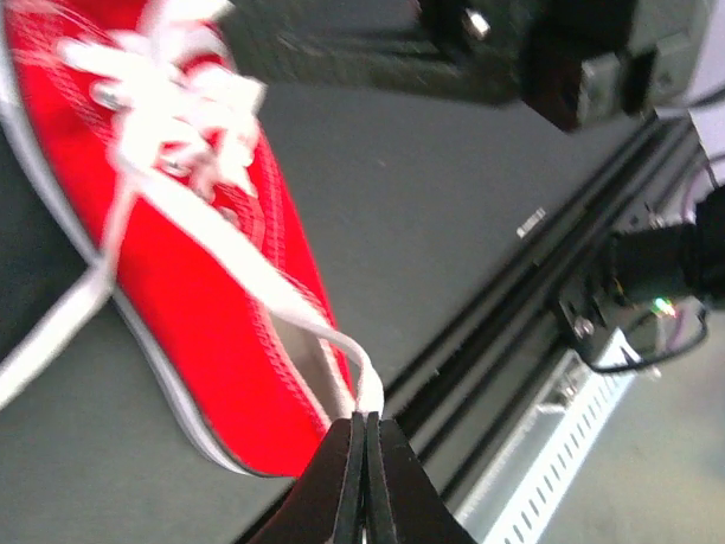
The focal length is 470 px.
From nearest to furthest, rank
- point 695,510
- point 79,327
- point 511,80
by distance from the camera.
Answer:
point 511,80
point 79,327
point 695,510

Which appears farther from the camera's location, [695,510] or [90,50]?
[695,510]

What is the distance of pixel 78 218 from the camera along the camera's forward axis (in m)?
0.170

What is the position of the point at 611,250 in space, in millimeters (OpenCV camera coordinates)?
(213, -18, 396)

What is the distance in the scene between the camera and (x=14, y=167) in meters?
0.179

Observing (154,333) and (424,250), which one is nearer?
(154,333)

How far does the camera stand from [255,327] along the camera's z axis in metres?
0.173

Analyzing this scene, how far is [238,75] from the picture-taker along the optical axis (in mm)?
122

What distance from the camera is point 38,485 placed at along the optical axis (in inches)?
6.67

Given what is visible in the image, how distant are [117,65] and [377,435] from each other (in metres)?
0.161

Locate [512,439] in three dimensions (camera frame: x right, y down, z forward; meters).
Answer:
(0.102, 0.114, 0.314)

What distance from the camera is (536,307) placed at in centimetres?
35.0

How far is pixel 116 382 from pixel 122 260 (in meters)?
0.055

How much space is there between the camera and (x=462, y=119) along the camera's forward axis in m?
0.335

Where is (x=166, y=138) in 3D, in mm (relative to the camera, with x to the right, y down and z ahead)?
(-73, -50, 172)

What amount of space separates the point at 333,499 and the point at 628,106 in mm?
113

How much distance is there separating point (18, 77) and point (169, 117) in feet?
0.167

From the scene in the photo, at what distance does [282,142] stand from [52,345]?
143mm

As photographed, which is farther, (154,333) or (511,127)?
(511,127)

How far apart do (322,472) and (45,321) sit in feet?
0.526

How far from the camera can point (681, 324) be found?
0.482m

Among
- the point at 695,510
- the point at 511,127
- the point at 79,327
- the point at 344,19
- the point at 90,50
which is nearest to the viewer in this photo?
the point at 90,50

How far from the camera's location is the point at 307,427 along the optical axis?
0.174 meters
